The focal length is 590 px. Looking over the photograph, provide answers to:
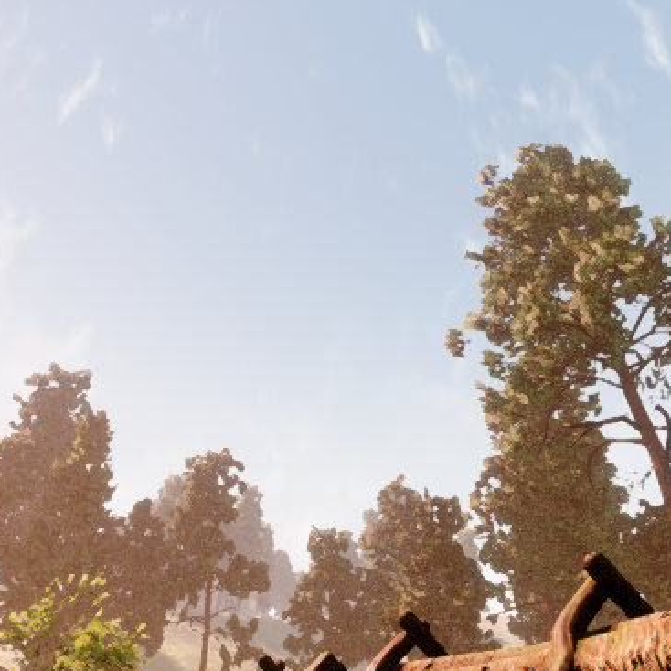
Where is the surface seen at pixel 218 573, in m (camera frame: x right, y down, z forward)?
(-10.25, 20.50, 49.12)

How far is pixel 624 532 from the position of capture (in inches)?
1784

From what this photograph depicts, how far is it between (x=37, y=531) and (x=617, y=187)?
2127 inches

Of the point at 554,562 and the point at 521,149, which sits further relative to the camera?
the point at 521,149

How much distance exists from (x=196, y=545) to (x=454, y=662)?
53036 millimetres

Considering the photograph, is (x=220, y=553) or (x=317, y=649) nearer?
(x=317, y=649)

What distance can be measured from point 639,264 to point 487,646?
89.5 ft

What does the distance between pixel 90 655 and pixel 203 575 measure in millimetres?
29258

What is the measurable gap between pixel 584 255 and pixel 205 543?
3812 cm

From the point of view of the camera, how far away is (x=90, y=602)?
50.7 metres

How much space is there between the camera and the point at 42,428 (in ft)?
207

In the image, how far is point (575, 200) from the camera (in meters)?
44.9

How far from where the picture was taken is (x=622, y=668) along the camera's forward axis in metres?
2.89

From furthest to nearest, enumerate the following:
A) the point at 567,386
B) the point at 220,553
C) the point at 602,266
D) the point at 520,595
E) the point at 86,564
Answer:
the point at 220,553 > the point at 86,564 > the point at 520,595 > the point at 567,386 > the point at 602,266

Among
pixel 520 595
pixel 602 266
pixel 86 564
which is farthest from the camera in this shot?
pixel 86 564

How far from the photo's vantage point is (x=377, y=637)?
2096 inches

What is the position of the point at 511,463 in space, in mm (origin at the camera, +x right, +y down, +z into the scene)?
(14643, 11015, 51432)

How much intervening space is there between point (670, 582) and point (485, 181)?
3445 centimetres

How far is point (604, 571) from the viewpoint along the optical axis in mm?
3592

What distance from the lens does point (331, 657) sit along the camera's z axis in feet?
17.3

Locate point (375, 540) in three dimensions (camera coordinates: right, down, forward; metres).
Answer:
(3.64, 20.18, 57.66)

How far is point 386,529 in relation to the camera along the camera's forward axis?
59.7 m

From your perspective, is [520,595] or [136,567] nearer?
[520,595]
